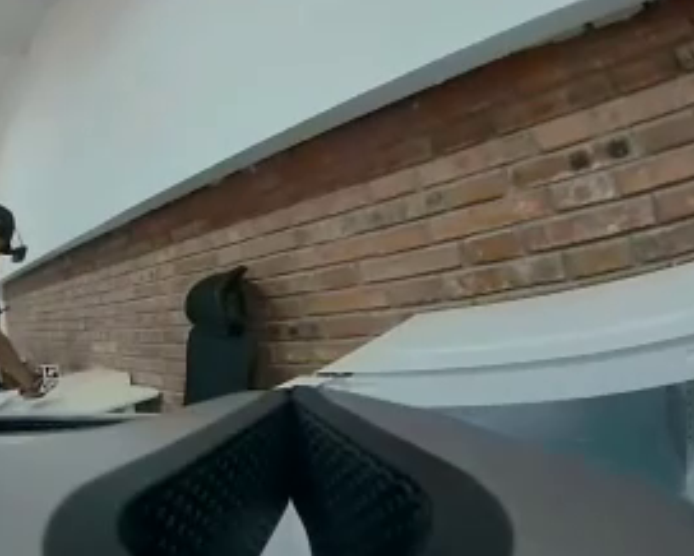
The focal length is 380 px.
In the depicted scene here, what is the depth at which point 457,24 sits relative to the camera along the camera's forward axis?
58.5cm

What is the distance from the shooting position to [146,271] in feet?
4.690

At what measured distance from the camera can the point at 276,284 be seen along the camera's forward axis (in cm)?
104.8

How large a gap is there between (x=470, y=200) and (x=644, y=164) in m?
0.326

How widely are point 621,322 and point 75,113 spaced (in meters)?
2.111

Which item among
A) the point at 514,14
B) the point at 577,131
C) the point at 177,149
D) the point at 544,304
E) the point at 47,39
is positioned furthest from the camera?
the point at 47,39

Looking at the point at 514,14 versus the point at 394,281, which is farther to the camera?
the point at 394,281

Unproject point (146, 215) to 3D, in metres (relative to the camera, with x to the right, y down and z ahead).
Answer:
(-0.792, -0.230, 1.385)

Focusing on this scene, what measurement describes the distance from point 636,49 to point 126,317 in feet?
6.291

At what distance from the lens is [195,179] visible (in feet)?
3.399

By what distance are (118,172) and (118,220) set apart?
0.191 m

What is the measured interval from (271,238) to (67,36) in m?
1.921

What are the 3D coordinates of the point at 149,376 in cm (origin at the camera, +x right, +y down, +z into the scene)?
(-80.9, 43.5, 149.3)

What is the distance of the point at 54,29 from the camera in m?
1.717

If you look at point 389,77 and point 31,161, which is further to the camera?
point 31,161

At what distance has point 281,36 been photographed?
787 mm

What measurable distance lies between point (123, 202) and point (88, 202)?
35.6cm

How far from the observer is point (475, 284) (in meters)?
0.767

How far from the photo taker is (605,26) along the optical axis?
561mm

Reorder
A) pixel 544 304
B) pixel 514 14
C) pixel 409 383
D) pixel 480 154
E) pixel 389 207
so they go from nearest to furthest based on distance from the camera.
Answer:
pixel 409 383 → pixel 544 304 → pixel 514 14 → pixel 480 154 → pixel 389 207

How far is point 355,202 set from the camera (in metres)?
0.887

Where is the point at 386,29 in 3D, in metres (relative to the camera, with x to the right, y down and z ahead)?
(0.088, -0.480, 0.654)

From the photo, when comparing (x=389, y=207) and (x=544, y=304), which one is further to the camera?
(x=389, y=207)
